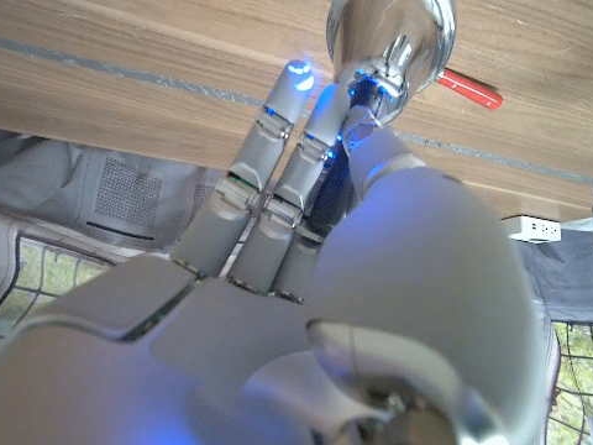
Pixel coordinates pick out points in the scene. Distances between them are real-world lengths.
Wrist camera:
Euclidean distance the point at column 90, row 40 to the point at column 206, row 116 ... 0.148 m
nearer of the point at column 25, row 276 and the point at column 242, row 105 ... the point at column 242, row 105
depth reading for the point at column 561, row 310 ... 0.706 m
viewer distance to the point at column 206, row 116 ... 0.430 m
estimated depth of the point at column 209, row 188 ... 0.609 m
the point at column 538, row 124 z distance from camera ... 0.360 m
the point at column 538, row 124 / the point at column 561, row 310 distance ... 0.627 m
